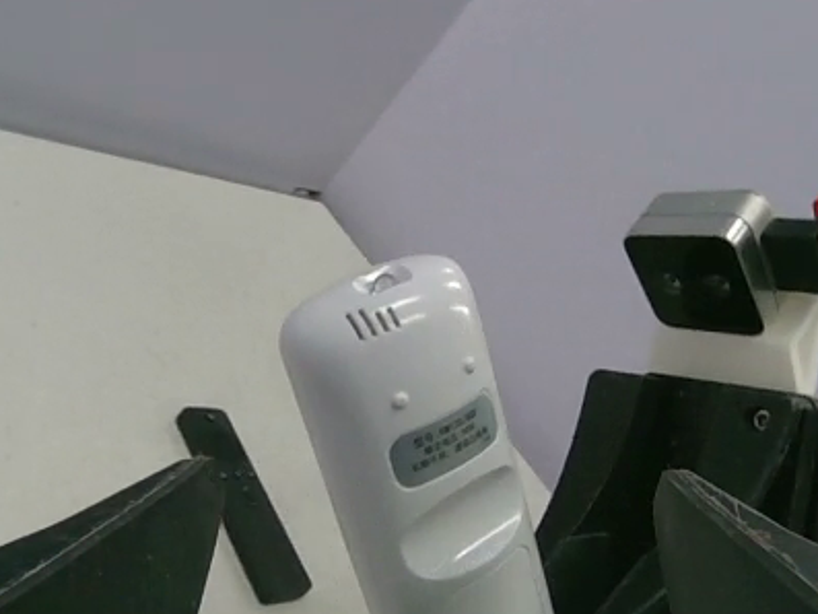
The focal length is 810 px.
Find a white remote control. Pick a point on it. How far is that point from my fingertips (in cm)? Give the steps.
Where the fingertips would meet: at (434, 484), depth ≈ 14.9 cm
White remote control: at (386, 355), depth ≈ 15.8 cm
Forward = object depth - fingertip depth = 15.8 - 14.9 = 0.9 cm
Right of the fingertips ≈ -1.0 cm
Down from the fingertips ≈ -2.4 cm
Distance = sqrt(forward^2 + right^2 + down^2) = sqrt(0.9^2 + (-1.0)^2 + (-2.4)^2) = 2.8 cm
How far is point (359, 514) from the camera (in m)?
0.169
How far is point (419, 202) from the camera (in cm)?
98.5
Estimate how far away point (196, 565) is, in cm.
14.0
